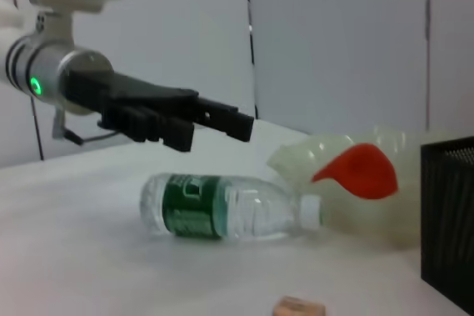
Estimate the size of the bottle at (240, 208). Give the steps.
Actual span: about 17.4 cm
Edge pixels: (140, 204), (319, 212)
Span in the image = sqrt((319 - 140)^2 + (212 - 204)^2) = 179 px
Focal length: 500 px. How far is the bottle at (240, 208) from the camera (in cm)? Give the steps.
Distance = focal length * actual span / span in the image = 500 * 17.4 / 179 = 48.6 cm
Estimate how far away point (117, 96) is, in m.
0.357
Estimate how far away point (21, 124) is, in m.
0.843
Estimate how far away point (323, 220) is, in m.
0.503
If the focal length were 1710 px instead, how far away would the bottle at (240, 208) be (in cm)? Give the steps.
Distance = focal length * actual span / span in the image = 1710 * 17.4 / 179 = 166.2 cm
